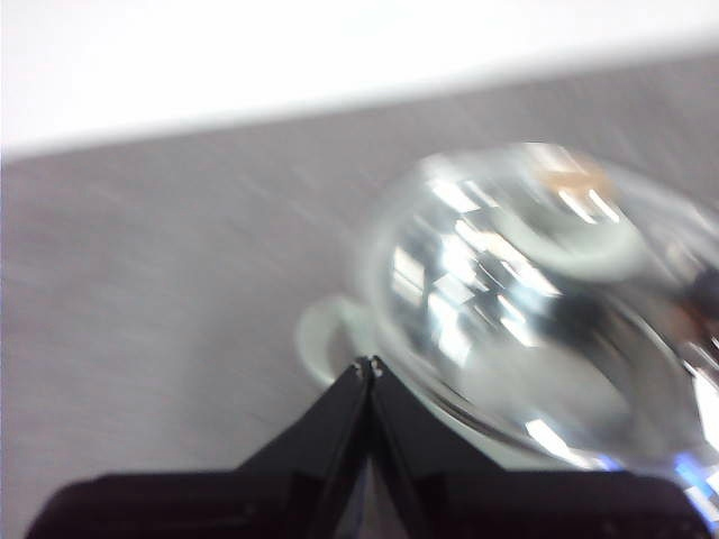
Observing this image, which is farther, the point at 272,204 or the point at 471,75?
the point at 471,75

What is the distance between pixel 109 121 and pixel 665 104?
81.0cm

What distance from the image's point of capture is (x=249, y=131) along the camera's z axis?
0.755 metres

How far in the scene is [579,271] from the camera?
263 mm

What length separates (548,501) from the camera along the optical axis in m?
0.053

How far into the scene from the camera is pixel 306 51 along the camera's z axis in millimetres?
753

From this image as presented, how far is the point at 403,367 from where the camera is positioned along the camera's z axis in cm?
26.2

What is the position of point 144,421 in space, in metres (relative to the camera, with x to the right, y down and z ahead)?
(-0.172, 0.116, 0.394)

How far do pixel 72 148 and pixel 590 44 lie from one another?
33.36 inches

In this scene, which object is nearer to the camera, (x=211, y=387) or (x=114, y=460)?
(x=114, y=460)

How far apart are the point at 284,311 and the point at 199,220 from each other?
7.73 inches

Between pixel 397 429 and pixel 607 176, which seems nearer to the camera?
pixel 397 429

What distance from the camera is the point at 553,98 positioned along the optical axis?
0.790 meters

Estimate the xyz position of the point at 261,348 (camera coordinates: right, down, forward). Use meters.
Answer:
(-0.093, 0.068, 0.443)

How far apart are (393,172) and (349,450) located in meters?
0.586

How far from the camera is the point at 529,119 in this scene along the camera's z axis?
741 mm

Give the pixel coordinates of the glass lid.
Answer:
[528,303]

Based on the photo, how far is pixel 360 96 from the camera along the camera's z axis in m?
0.815
